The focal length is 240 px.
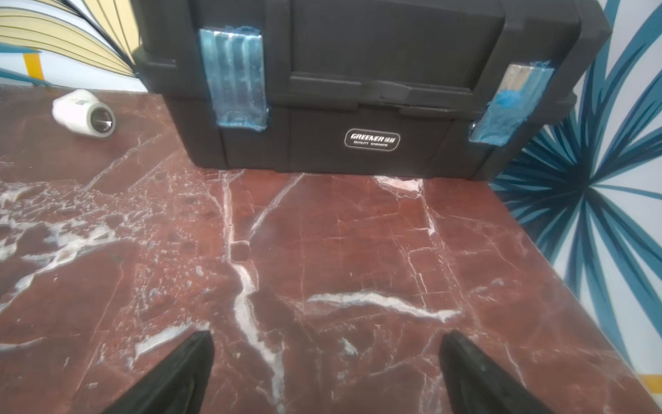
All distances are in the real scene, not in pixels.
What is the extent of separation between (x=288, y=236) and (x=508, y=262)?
0.226m

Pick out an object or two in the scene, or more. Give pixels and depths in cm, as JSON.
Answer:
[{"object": "toolbox", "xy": [359, 86], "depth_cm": 21.4}]

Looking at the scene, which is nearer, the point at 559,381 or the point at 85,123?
the point at 559,381

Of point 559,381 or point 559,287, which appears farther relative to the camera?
point 559,287

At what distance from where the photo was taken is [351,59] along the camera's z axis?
0.200 meters

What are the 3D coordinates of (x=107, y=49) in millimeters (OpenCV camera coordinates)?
(-335, -220, 351)

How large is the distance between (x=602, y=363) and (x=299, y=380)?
0.243m

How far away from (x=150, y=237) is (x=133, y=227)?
21mm

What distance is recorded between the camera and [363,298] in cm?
20.7

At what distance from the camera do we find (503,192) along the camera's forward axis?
14.78 inches

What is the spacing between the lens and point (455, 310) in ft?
0.695

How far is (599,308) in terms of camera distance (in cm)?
26.9

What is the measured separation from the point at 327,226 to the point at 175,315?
145mm

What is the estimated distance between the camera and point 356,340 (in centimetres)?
18.6

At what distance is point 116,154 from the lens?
0.277m

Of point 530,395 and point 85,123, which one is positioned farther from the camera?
point 85,123

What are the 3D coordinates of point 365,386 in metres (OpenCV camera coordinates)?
(0.024, 0.116, 0.168)

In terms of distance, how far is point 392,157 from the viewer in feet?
0.930
